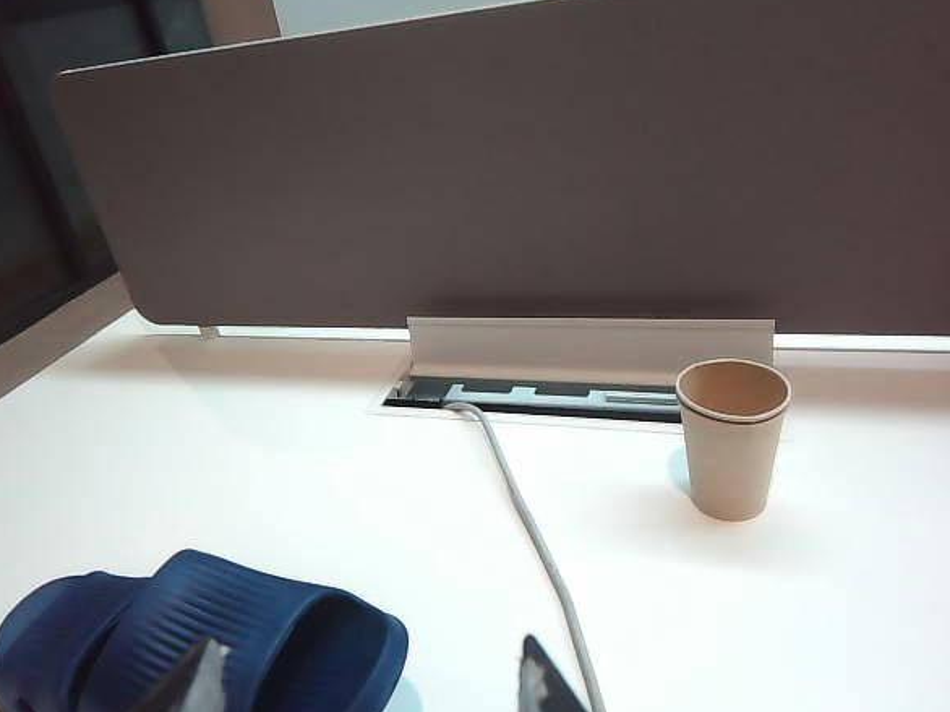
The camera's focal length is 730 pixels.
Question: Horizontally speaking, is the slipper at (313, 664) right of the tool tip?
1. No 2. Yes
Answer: 1.

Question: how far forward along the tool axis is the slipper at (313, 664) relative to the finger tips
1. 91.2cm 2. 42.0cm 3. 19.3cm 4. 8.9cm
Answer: 3.

